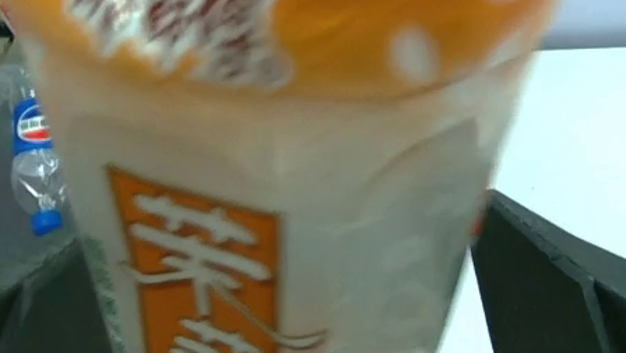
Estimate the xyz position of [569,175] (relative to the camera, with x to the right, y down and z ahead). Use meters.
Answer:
(0.272, -0.002, 0.640)

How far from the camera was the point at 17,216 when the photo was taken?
2.355 feet

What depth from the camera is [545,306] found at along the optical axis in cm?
10.3

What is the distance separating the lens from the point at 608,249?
0.592 meters

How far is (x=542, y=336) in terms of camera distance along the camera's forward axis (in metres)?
0.105

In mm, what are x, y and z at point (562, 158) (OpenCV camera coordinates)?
(270, -20, 652)

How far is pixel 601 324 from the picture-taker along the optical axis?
8.3 centimetres

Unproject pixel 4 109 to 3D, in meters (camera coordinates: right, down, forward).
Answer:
(-0.413, -0.091, 0.813)

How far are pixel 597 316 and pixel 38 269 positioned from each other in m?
0.081

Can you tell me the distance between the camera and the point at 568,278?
9.3cm

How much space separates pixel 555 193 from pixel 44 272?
614 mm

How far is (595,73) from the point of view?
70.6cm

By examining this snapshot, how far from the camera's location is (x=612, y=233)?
599 mm

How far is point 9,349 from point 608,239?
612mm

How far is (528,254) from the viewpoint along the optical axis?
0.110 m

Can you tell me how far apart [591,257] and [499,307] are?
0.113ft

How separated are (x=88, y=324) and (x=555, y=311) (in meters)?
0.080
